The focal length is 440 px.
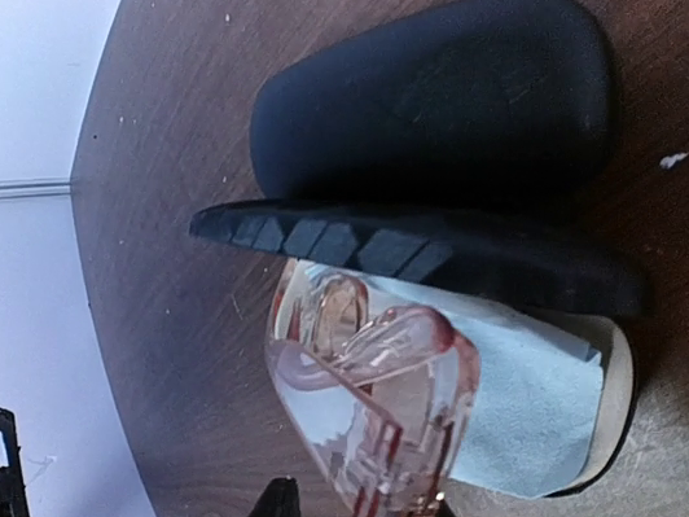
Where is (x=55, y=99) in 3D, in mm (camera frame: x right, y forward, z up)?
(-470, 575, 259)

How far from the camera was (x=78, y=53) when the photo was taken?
1.719 feet

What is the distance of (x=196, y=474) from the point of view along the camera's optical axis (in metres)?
0.39

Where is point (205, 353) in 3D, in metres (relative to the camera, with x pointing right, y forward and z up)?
(-0.108, 0.325, -0.073)

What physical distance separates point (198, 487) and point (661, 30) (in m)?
0.48

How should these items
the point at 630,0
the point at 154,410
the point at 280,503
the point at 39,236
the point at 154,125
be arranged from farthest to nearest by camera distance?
the point at 39,236, the point at 154,410, the point at 154,125, the point at 630,0, the point at 280,503

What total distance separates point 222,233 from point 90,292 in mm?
637

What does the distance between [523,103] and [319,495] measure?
0.778 feet

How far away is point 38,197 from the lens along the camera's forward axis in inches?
29.01

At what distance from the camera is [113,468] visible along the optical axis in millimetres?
585

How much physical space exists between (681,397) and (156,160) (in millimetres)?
400

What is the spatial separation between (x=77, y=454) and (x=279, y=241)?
68.9 centimetres

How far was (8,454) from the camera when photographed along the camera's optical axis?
0.22 meters

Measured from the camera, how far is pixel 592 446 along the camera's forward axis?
96mm

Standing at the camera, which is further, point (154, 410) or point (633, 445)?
point (154, 410)

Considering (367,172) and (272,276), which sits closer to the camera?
(367,172)

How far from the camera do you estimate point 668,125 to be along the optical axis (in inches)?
3.95

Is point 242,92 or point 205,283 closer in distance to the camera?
point 242,92

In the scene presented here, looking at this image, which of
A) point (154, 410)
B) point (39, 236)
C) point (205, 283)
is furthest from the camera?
point (39, 236)

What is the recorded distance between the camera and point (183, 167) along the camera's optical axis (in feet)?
1.05

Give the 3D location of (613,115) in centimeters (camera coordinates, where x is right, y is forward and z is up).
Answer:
(6.8, 9.4, 3.6)

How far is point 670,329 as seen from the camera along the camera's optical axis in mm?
106

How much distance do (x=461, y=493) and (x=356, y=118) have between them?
156 millimetres
